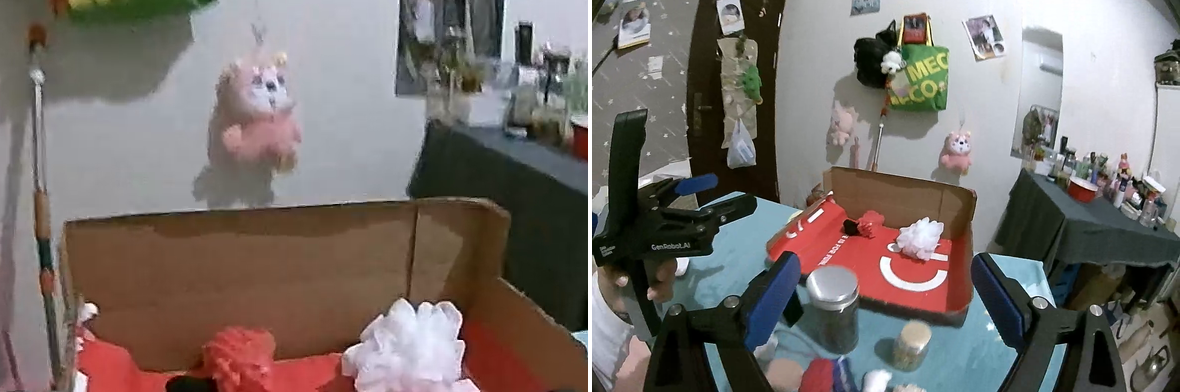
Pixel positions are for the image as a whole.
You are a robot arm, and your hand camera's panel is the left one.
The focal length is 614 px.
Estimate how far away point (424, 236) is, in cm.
51.1
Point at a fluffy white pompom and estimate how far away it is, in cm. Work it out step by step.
Location: (409, 357)
Edges: (342, 370), (465, 346)
Apparent span = √((465 − 342)² + (370 − 346)²) = 125 px
Real span ≈ 9.6 cm
Distance = focal length × real span / apparent span = 614 × 9.6 / 125 = 47.2 cm
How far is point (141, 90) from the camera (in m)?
1.302
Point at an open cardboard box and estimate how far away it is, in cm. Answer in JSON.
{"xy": [572, 355], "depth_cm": 40.4}
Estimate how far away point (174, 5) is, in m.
1.113
